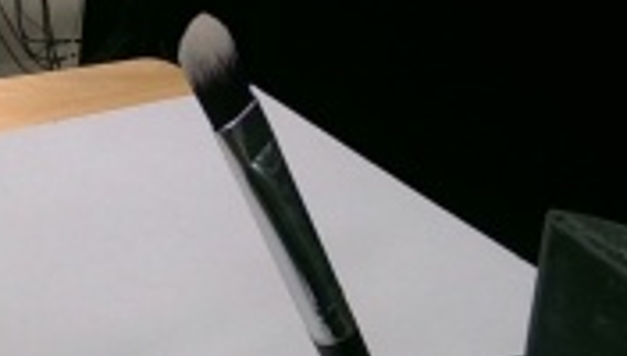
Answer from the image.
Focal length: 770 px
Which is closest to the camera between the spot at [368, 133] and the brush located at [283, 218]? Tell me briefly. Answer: The brush located at [283, 218] is nearer.
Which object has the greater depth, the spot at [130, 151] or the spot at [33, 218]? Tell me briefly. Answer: The spot at [130, 151] is farther.
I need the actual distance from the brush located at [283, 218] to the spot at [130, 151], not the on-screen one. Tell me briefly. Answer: It comes to 39.3 centimeters.
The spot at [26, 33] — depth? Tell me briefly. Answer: Depth: 183.9 centimeters.
